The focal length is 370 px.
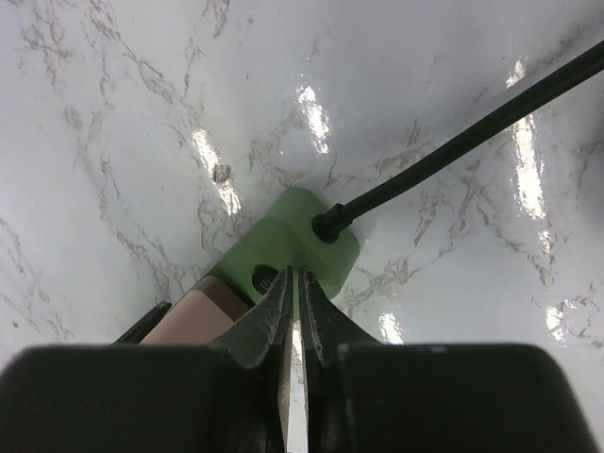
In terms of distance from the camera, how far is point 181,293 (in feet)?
0.798

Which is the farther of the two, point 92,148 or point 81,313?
point 81,313

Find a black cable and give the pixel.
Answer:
[453,146]

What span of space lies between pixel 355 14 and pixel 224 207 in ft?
0.357

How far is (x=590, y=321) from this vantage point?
5.92 inches

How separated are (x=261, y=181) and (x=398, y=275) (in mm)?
79

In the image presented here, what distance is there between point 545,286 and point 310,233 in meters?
0.099

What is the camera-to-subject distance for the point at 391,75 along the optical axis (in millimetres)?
134

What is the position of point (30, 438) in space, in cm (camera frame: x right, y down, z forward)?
(-2.2, 1.7, 2.9)

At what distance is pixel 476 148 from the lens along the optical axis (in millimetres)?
135

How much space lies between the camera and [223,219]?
19.8 centimetres

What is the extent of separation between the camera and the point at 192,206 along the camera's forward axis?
0.202 metres

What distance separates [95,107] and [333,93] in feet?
0.431

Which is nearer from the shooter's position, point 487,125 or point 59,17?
point 487,125

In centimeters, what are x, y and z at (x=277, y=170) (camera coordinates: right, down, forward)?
(-1.0, -2.6, 17.1)

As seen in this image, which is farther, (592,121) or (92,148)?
(92,148)

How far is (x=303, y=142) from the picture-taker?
160mm

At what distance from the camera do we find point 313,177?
0.166 m

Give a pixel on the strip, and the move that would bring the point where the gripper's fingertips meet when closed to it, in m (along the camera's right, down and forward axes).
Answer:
(311,247), offset (0.007, -0.013, 0.000)
